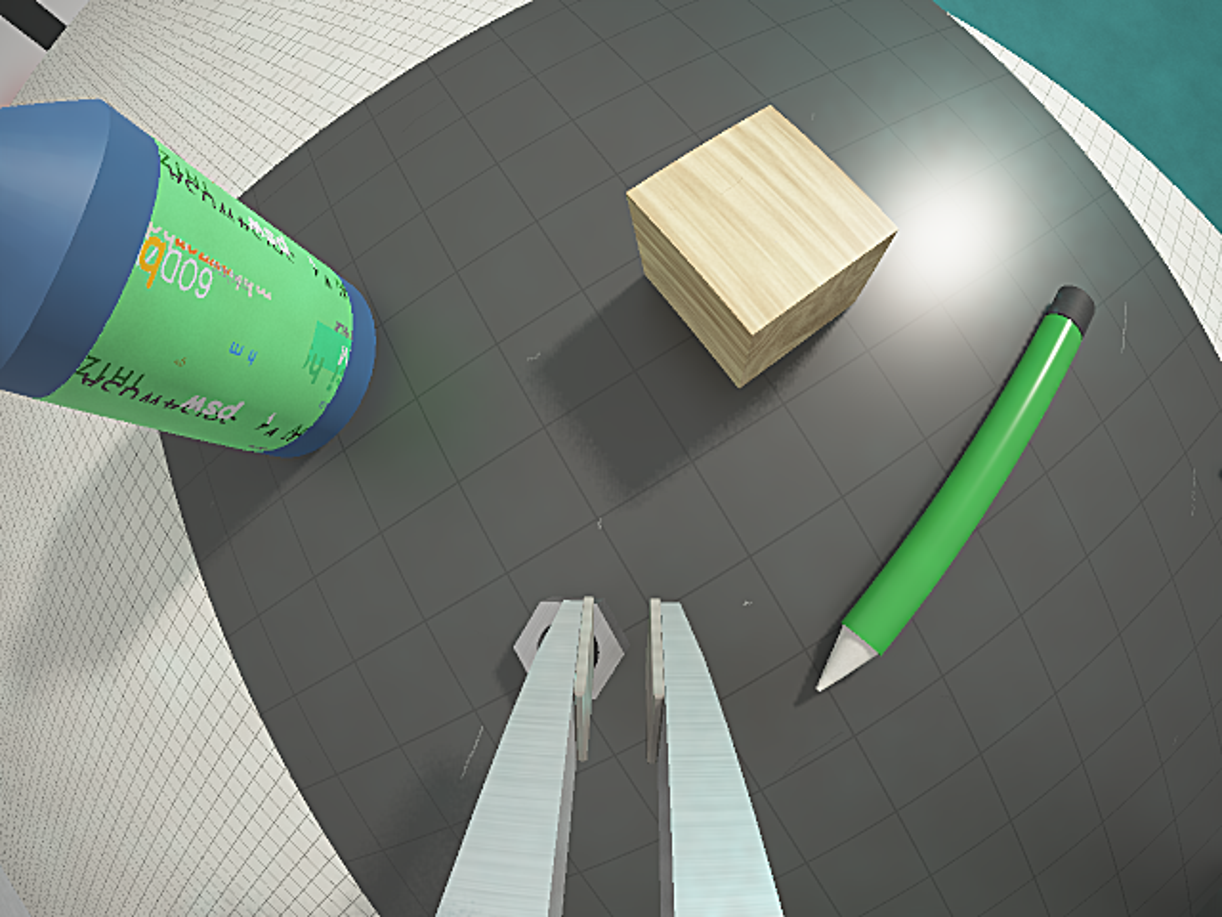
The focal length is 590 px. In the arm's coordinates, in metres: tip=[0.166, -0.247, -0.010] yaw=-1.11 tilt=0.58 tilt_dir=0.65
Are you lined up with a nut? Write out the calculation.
Nut: at (604, 631)
Going straight down, the gripper lands at: (651, 596)
Error right in the picture: about -0.011 m
Error up in the picture: about -0.008 m
Picture right, in the arm's axes = (cos(yaw), sin(yaw)) = (cos(-1.11), sin(-1.11)) = (0.445, -0.896)
Picture up, in the arm's axes = (-sin(yaw), cos(yaw)) = (0.896, 0.445)
Move = error right * picture right + error up * picture up = -0.011 * (0.445, -0.896) + (-0.008) * (0.896, 0.445) = (-0.012, 0.006) m
Target = tip + move = (0.166, -0.247) + (-0.012, 0.006) = (0.154, -0.241) m
Length of the move = sqrt((-0.012)^2 + 0.006^2) = 0.013 m
Lined up (within 0.02 m)? 0.013 < 0.02, so yes
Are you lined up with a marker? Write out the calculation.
Marker: at (965, 490)
Going straight down, the gripper lands at: (651, 596)
Error right in the picture: about 0.086 m
Error up in the picture: about 0.029 m
Picture right, in the arm's axes = (cos(yaw), sin(yaw)) = (cos(-1.11), sin(-1.11)) = (0.445, -0.896)
Picture up, in the arm's axes = (-sin(yaw), cos(yaw)) = (0.896, 0.445)
Move = error right * picture right + error up * picture up = 0.086 * (0.445, -0.896) + 0.029 * (0.896, 0.445) = (0.064, -0.064) m
Target = tip + move = (0.166, -0.247) + (0.064, -0.064) = (0.230, -0.311) m
Length of the move = sqrt(0.064^2 + (-0.064)^2) = 0.091 m
Lined up (within 0.02 m)? 0.091 >= 0.02, so no
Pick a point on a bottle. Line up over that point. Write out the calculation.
Bottle: at (165, 293)
Going straight down, the gripper lands at: (651, 596)
Error right in the picture: about -0.094 m
Error up in the picture: about 0.061 m
Picture right, in the arm's axes = (cos(yaw), sin(yaw)) = (cos(-1.11), sin(-1.11)) = (0.445, -0.896)
Picture up, in the arm's axes = (-sin(yaw), cos(yaw)) = (0.896, 0.445)
Move = error right * picture right + error up * picture up = -0.094 * (0.445, -0.896) + 0.061 * (0.896, 0.445) = (0.013, 0.111) m
Target = tip + move = (0.166, -0.247) + (0.013, 0.111) = (0.179, -0.136) m
Length of the move = sqrt(0.013^2 + 0.111^2) = 0.112 m
Lined up already (within 0.02 m)? 0.112 >= 0.02, so no
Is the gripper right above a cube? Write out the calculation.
Cube: at (757, 241)
Going straight down, the gripper lands at: (651, 596)
Error right in the picture: about 0.027 m
Error up in the picture: about 0.081 m
Picture right, in the arm's axes = (cos(yaw), sin(yaw)) = (cos(-1.11), sin(-1.11)) = (0.445, -0.896)
Picture up, in the arm's axes = (-sin(yaw), cos(yaw)) = (0.896, 0.445)
Move = error right * picture right + error up * picture up = 0.027 * (0.445, -0.896) + 0.081 * (0.896, 0.445) = (0.085, 0.012) m
Target = tip + move = (0.166, -0.247) + (0.085, 0.012) = (0.251, -0.235) m
Length of the move = sqrt(0.085^2 + 0.012^2) = 0.086 m
Lined up (within 0.02 m)? 0.086 >= 0.02, so no
